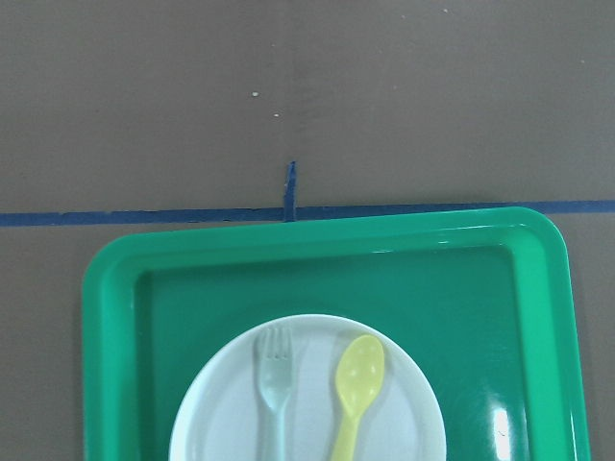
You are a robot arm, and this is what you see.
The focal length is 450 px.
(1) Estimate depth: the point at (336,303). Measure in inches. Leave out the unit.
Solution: 12.8
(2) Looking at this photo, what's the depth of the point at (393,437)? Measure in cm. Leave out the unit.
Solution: 31.2
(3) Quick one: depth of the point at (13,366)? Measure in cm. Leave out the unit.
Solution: 33.7
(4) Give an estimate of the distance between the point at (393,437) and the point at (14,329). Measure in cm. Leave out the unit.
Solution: 29.4
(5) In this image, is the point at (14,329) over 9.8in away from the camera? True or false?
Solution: true
